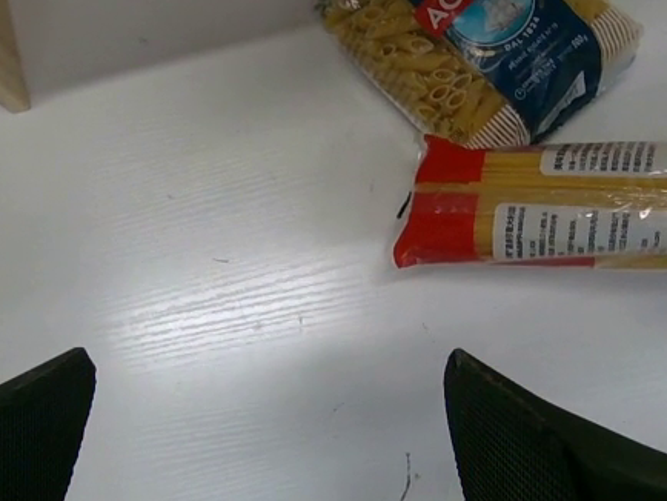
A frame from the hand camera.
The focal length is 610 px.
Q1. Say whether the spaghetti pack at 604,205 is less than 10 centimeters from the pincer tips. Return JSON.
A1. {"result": false}

